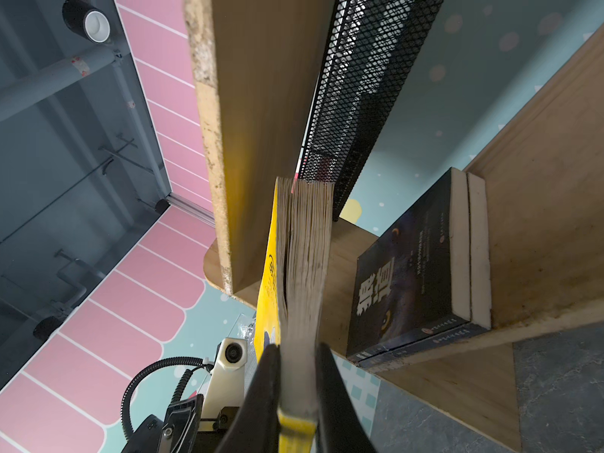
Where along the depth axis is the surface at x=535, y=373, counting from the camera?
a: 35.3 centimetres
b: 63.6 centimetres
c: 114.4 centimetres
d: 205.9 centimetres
a: 35.3 centimetres
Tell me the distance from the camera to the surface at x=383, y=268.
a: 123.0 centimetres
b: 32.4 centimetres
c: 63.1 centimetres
b: 32.4 centimetres
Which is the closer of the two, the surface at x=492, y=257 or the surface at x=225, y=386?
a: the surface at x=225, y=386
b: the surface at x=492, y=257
b: the surface at x=492, y=257
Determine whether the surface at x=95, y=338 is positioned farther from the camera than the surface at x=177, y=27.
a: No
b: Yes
b: Yes
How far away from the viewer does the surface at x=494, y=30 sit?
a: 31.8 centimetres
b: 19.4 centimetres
a: 31.8 centimetres
